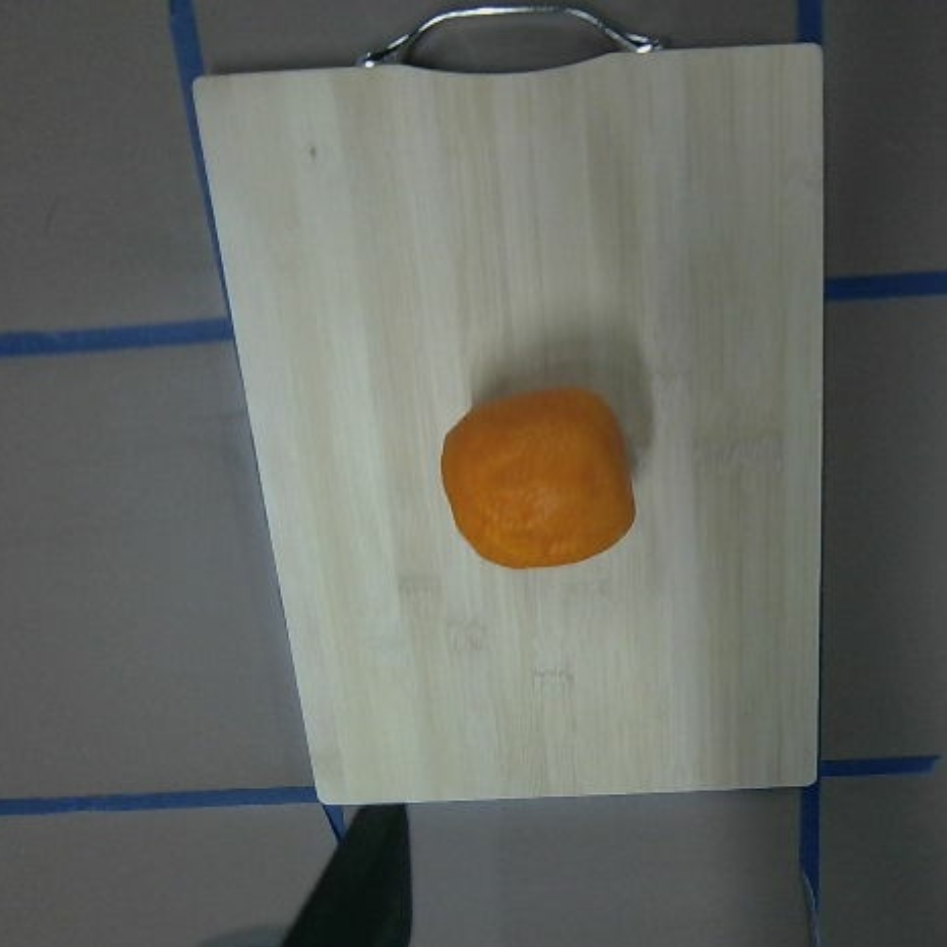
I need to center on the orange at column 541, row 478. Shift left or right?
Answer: left
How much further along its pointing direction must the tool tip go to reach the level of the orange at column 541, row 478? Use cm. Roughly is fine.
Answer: 19 centimeters
